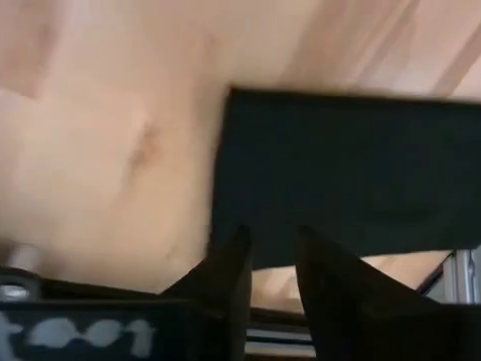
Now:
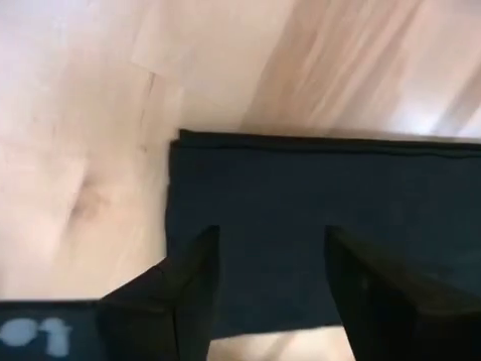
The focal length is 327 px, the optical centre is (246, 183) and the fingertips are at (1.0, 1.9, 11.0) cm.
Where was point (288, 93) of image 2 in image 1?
[319, 56]
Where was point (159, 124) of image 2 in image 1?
[213, 81]
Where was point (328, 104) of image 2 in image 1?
[351, 66]
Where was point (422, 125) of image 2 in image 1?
[423, 85]
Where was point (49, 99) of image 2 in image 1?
[124, 58]
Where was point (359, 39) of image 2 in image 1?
[379, 13]
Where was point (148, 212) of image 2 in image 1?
[199, 159]
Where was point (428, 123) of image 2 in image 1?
[428, 83]
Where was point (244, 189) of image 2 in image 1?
[278, 139]
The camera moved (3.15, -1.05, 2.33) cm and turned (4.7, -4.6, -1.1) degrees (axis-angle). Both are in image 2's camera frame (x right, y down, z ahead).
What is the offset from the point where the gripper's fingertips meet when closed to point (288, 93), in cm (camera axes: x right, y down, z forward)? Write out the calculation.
In image 1: (319, 56)
Lens distortion: small
With the camera's turn undone = (319, 56) rotated by (-4.7, 4.6, 1.1) degrees = (347, 85)
Parallax in x = 347 - 288 = 59 px
Pixels from centre = 347 - 246 = 101 px
Depth = (focal length * move right - pixels from centre * move ahead) / parallax = (327 * 3.15 - 101 * 2.33) / 59 = (1030.05 - 235.33) / 59 = 794.72 / 59 = 13.5 cm
Right of the camera = (x - centre x) * depth / focal length = (288 - 246) * 13.5 / 327 = 1.7 cm
Down from the camera = (y - centre y) * depth / focal length = (93 - 183) * 13.5 / 327 = -3.7 cm
From the fingertips = (right, down, depth) - fingertips = (1.7, -3.7, 13.5) - (1.0, 1.9, 11.0) = (0.7, -5.6, 2.5) cm
Between the fingers? no
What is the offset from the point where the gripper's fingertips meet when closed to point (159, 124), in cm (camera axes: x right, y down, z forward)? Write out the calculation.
In image 1: (213, 81)
Lens distortion: small
With the camera's turn undone = (213, 81) rotated by (-4.7, 4.6, 1.1) degrees = (241, 110)
Parallax in x = 241 - 159 = 82 px
Pixels from centre = 241 - 246 = -5 px
Depth = (focal length * move right - pixels from centre * move ahead) / parallax = (327 * 3.15 - (-5) * 2.33) / 82 = (1030.05 - (-11.65)) / 82 = 1041.7 / 82 = 12.7 cm
Right of the camera = (x - centre x) * depth / focal length = (159 - 246) * 12.7 / 327 = -3.4 cm
Down from the camera = (y - centre y) * depth / focal length = (124 - 183) * 12.7 / 327 = -2.3 cm
From the fingertips = (right, down, depth) - fingertips = (-3.4, -2.3, 12.7) - (1.0, 1.9, 11.0) = (-4.4, -4.2, 1.7) cm
Between the fingers? no
